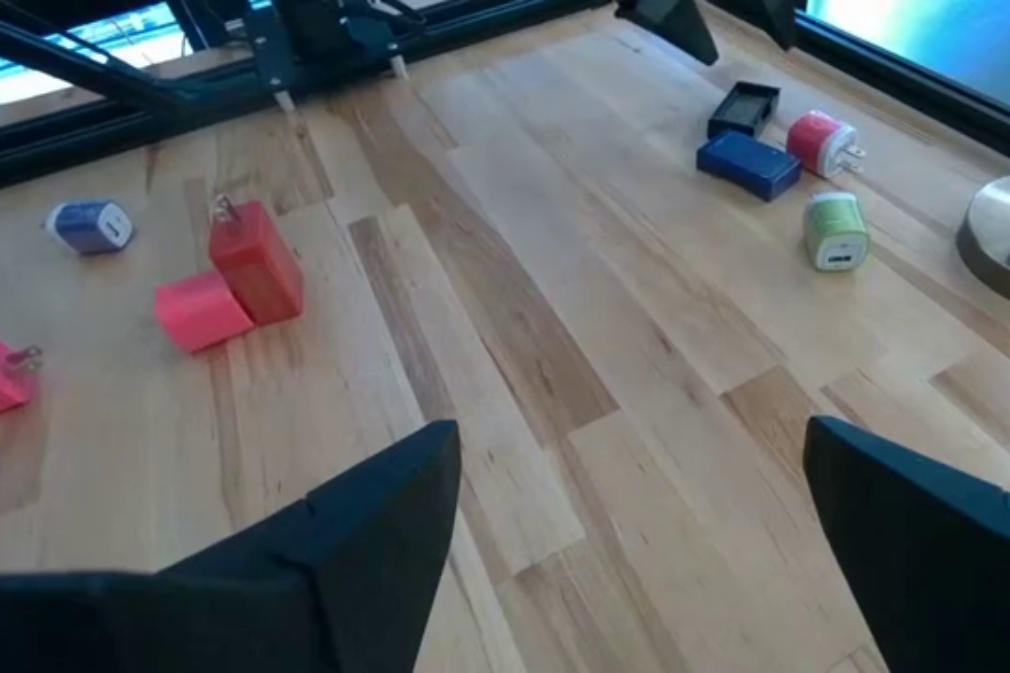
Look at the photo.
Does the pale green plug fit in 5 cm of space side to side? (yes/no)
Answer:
Yes.
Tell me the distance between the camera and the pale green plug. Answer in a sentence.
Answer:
The camera sees the pale green plug at a depth of 32.9 cm.
